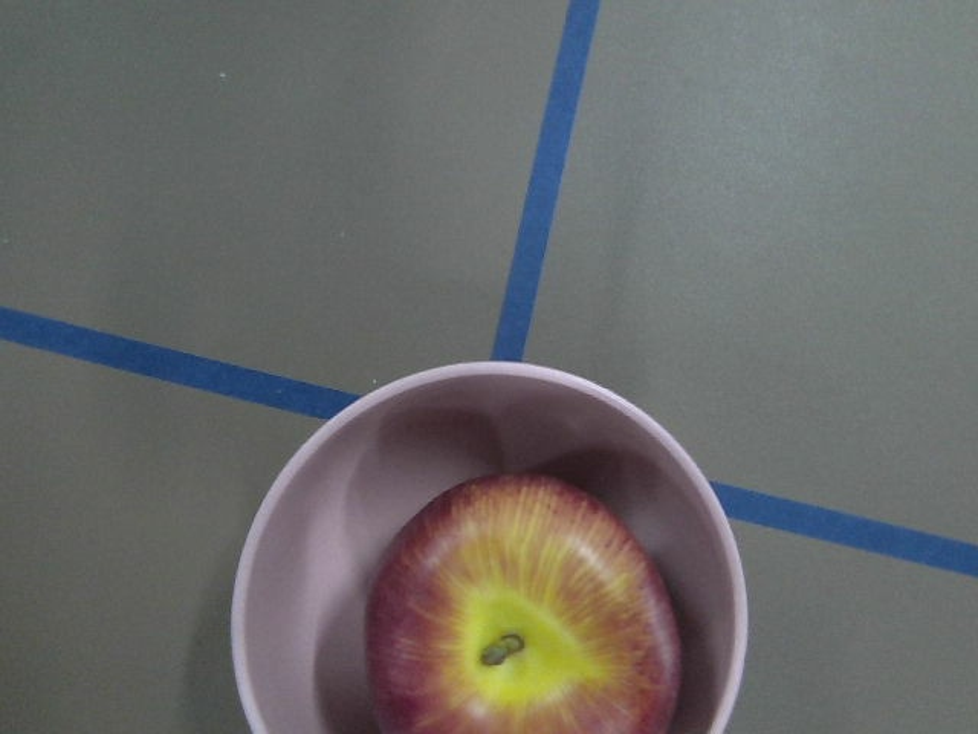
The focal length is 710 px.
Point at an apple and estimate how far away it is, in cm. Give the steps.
Position in the image: (520, 613)
Opposite edges: (370, 604), (670, 604)
Span in pixels = 670 - 370 = 300 px
Actual span ≈ 7.5 cm
Depth = focal length · actual span / span in pixels = 710 · 7.5 / 300 = 17.8 cm
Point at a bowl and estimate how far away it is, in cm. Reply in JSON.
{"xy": [307, 476], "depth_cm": 18.0}
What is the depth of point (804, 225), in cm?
23.1
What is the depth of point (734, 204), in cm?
23.1
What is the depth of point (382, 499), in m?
0.203
